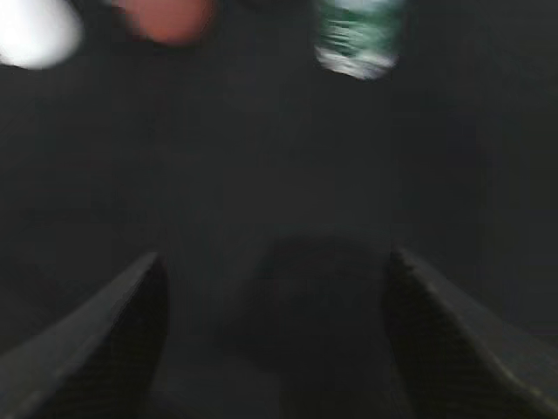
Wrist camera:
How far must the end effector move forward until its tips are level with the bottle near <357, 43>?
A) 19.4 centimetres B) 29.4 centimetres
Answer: B
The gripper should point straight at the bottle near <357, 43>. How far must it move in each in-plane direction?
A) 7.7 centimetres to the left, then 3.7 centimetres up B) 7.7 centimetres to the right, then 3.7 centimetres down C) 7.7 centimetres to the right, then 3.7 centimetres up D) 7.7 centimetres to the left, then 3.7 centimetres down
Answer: C
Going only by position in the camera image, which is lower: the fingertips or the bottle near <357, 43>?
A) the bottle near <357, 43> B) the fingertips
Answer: B
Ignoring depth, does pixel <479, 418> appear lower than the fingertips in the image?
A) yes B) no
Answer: A
